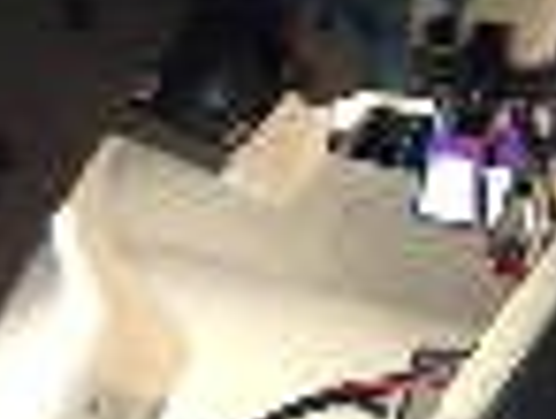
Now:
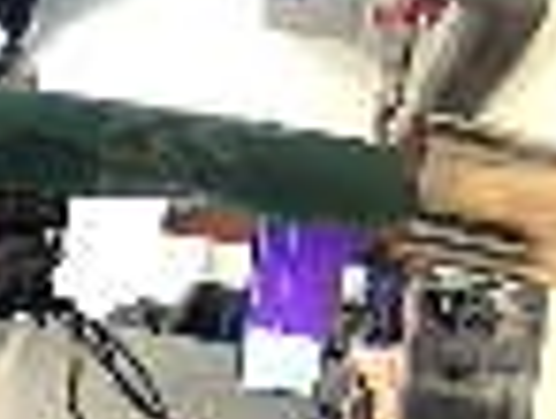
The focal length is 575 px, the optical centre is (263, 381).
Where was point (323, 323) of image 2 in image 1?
[510, 164]
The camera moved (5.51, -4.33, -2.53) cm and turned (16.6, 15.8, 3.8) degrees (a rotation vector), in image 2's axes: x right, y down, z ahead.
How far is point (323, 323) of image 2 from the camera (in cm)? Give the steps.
Same point in image 1: (510, 164)
Lens distortion: too large to triangulate
Estimated depth: about 209.8 cm
